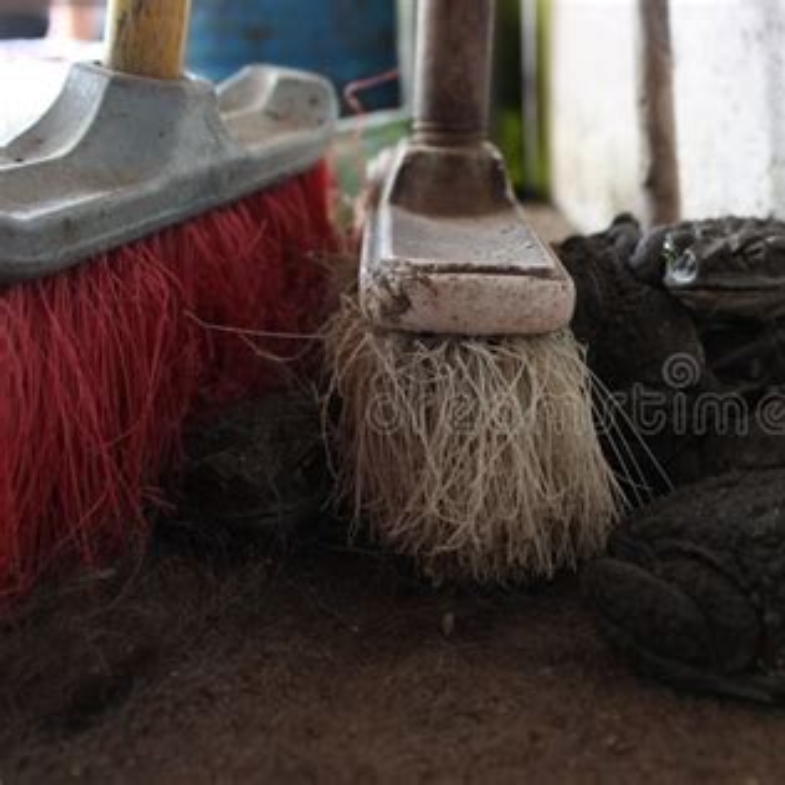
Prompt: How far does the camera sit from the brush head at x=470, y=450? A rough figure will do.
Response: The depth is 18 in.

